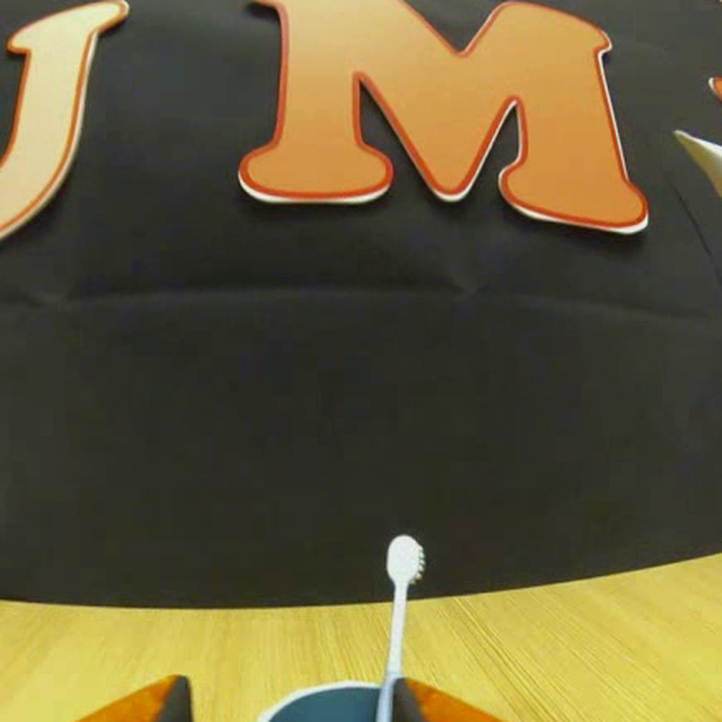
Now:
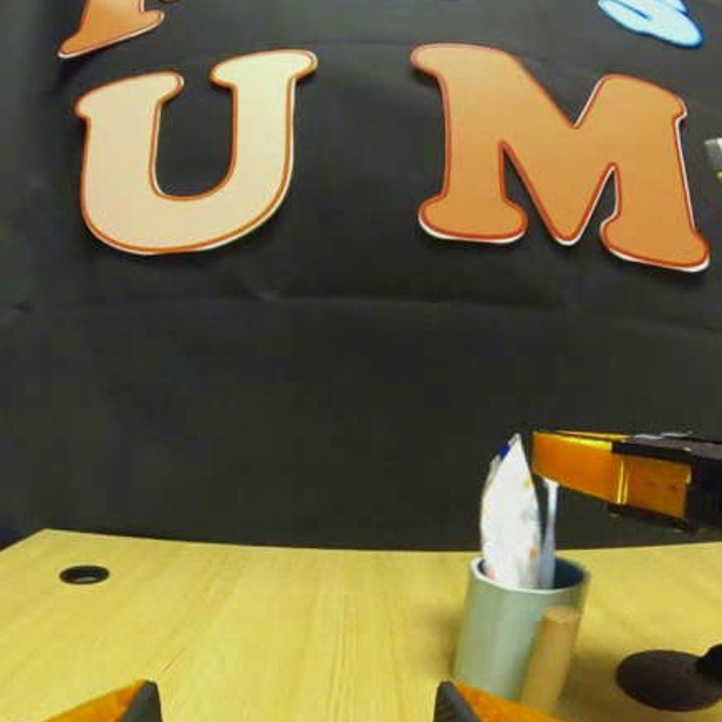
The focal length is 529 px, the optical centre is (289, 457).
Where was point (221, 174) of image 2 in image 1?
[1, 153]
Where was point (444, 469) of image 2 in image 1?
[295, 509]
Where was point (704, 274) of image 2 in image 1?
[642, 236]
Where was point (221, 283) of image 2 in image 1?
[2, 289]
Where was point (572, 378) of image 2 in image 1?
[465, 379]
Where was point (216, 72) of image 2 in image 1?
[15, 38]
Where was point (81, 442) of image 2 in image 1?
out of view
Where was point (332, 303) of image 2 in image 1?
[129, 301]
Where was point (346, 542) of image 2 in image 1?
[181, 603]
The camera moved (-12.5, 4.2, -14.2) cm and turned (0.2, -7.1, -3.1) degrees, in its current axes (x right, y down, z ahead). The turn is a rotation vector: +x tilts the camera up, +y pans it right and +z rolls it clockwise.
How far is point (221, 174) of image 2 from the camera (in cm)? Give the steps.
Same point in image 1: (1, 153)
Lens distortion: too large to triangulate
Estimated depth ≈ 54.6 cm
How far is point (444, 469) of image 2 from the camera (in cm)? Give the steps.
Same point in image 1: (295, 509)
Lens distortion: too large to triangulate
Estimated depth ≈ 61.9 cm
